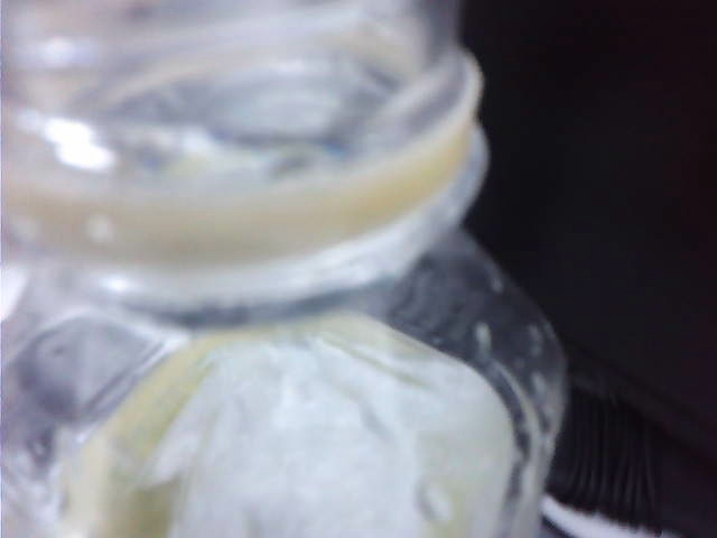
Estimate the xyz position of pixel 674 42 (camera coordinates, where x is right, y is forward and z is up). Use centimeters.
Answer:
(10.8, 17.8, 7.9)

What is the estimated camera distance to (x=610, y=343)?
246 mm

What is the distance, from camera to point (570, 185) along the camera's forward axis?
0.745ft

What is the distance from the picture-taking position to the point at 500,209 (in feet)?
0.854

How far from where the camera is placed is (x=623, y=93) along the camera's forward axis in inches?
7.73

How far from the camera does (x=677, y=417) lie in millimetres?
236

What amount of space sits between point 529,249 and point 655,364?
3.02 inches

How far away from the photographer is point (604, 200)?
8.63 inches

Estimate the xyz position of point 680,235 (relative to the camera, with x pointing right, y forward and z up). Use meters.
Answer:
(0.125, 0.203, 0.012)

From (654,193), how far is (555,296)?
73 millimetres

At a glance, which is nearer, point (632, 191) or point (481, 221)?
point (632, 191)

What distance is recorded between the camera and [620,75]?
195mm

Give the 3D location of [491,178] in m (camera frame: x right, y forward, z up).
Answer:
(0.063, 0.256, 0.045)

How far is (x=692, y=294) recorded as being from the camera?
0.208 metres

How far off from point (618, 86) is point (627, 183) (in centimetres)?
3.8

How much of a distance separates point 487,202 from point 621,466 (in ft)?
0.535

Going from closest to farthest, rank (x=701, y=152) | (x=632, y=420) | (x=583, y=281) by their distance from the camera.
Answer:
(x=701, y=152) < (x=583, y=281) < (x=632, y=420)

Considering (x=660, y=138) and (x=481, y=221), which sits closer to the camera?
(x=660, y=138)

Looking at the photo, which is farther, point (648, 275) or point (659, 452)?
point (659, 452)

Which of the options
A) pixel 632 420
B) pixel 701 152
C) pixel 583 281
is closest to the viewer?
pixel 701 152

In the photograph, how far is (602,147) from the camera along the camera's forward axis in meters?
0.211

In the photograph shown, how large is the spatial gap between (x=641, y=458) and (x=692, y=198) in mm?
162

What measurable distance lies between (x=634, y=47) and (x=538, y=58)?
0.039 meters
